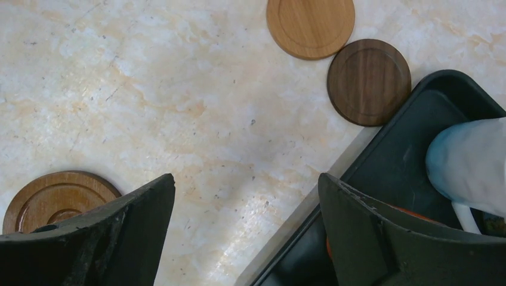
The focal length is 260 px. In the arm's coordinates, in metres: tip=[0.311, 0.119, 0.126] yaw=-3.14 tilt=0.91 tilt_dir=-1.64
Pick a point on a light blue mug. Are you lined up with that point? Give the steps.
Light blue mug: at (471, 161)
Spot straight below the gripper: (237, 169)
Offset right in the picture ≈ 0.194 m
Offset up in the picture ≈ 0.011 m
Picture right, in the arm's axes = (cos(yaw), sin(yaw)) = (cos(-3.14), sin(-3.14)) = (-1.000, -0.002)
Picture up, in the arm's axes = (-sin(yaw), cos(yaw)) = (0.002, -1.000)
Move = offset right · picture right + offset up · picture up = 0.194 · (-1.000, -0.002) + 0.011 · (0.002, -1.000) = (-0.194, -0.011) m
Goal = tip + move = (0.311, 0.119) + (-0.194, -0.011) = (0.117, 0.108) m
Distance to move = √((-0.194)² + (-0.011)²) = 0.194 m
Lined up (within 0.02 m)? 0.194 ≥ 0.02, so no
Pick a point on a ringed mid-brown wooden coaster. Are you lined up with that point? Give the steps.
Ringed mid-brown wooden coaster: at (56, 199)
Spot straight below the gripper: (237, 169)
Offset right in the picture ≈ -0.169 m
Offset up in the picture ≈ -0.029 m
Picture right, in the arm's axes = (cos(yaw), sin(yaw)) = (cos(-3.14), sin(-3.14)) = (-1.000, -0.002)
Picture up, in the arm's axes = (-sin(yaw), cos(yaw)) = (0.002, -1.000)
Move = offset right · picture right + offset up · picture up = -0.169 · (-1.000, -0.002) + (-0.029) · (0.002, -1.000) = (0.169, 0.029) m
Goal = tip + move = (0.311, 0.119) + (0.169, 0.029) = (0.480, 0.148) m
Distance to move = √(0.169² + 0.029²) = 0.171 m
Lined up (within 0.02 m)? 0.171 ≥ 0.02, so no
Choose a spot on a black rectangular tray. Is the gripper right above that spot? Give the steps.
Black rectangular tray: at (394, 161)
Spot straight below the gripper: (237, 169)
Offset right in the picture ≈ 0.165 m
Offset up in the picture ≈ 0.009 m
Picture right, in the arm's axes = (cos(yaw), sin(yaw)) = (cos(-3.14), sin(-3.14)) = (-1.000, -0.002)
Picture up, in the arm's axes = (-sin(yaw), cos(yaw)) = (0.002, -1.000)
Move = offset right · picture right + offset up · picture up = 0.165 · (-1.000, -0.002) + 0.009 · (0.002, -1.000) = (-0.165, -0.009) m
Goal = tip + move = (0.311, 0.119) + (-0.165, -0.009) = (0.146, 0.110) m
Distance to move = √((-0.165)² + (-0.009)²) = 0.165 m
Lined up (within 0.02 m)? 0.165 ≥ 0.02, so no
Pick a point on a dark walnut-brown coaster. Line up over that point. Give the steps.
Dark walnut-brown coaster: at (369, 81)
Spot straight below the gripper: (237, 169)
Offset right in the picture ≈ 0.134 m
Offset up in the picture ≈ 0.091 m
Picture right, in the arm's axes = (cos(yaw), sin(yaw)) = (cos(-3.14), sin(-3.14)) = (-1.000, -0.002)
Picture up, in the arm's axes = (-sin(yaw), cos(yaw)) = (0.002, -1.000)
Move = offset right · picture right + offset up · picture up = 0.134 · (-1.000, -0.002) + 0.091 · (0.002, -1.000) = (-0.134, -0.091) m
Goal = tip + move = (0.311, 0.119) + (-0.134, -0.091) = (0.177, 0.028) m
Distance to move = √((-0.134)² + (-0.091)²) = 0.162 m
Lined up already (within 0.02 m)? 0.162 ≥ 0.02, so no
